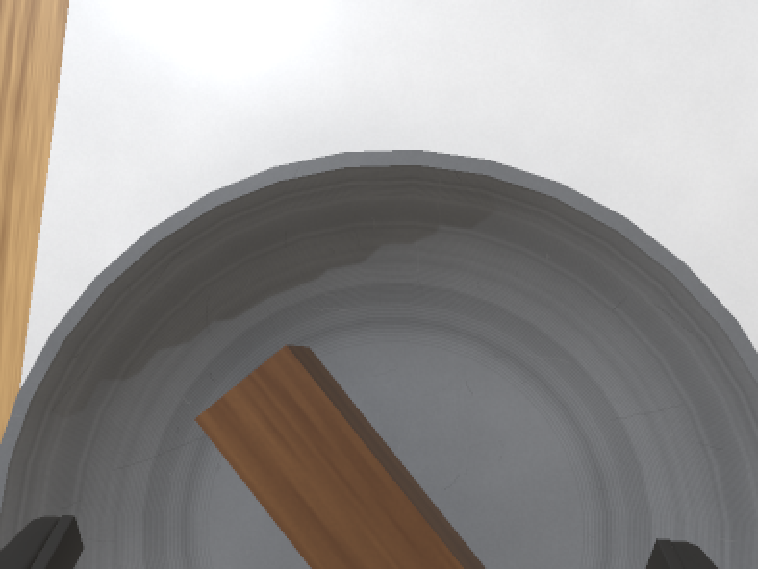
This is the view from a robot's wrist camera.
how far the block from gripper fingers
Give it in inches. 0.3 inches
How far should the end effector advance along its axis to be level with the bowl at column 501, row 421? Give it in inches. 1.5 inches
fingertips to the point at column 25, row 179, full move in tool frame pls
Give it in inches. Left 3.5 inches, then up 1.7 inches, then forward 3.1 inches
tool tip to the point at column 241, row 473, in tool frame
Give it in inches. Left 1.0 inches, then up 0.2 inches, then forward 0.5 inches
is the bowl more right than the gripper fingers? Yes
